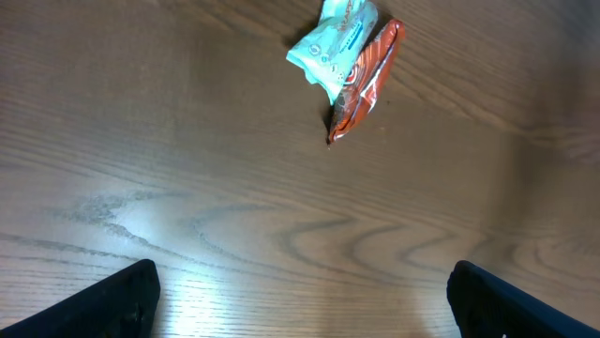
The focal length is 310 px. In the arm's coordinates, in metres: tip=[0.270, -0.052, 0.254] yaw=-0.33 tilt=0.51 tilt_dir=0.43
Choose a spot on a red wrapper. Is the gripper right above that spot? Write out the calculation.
Red wrapper: at (369, 73)
Going straight down, the gripper lands at: (210, 174)
Offset right in the picture ≈ 0.185 m
Offset up in the picture ≈ 0.118 m
Picture right, in the arm's axes = (cos(yaw), sin(yaw)) = (cos(-0.33), sin(-0.33)) = (0.946, -0.324)
Picture up, in the arm's axes = (-sin(yaw), cos(yaw)) = (0.324, 0.946)
Move = offset right · picture right + offset up · picture up = 0.185 · (0.946, -0.324) + 0.118 · (0.324, 0.946) = (0.213, 0.052) m
Goal = tip + move = (0.270, -0.052) + (0.213, 0.052) = (0.483, 0.000) m
Distance to move = √(0.213² + 0.052²) = 0.219 m
Lined up (within 0.02 m)? 0.219 ≥ 0.02, so no
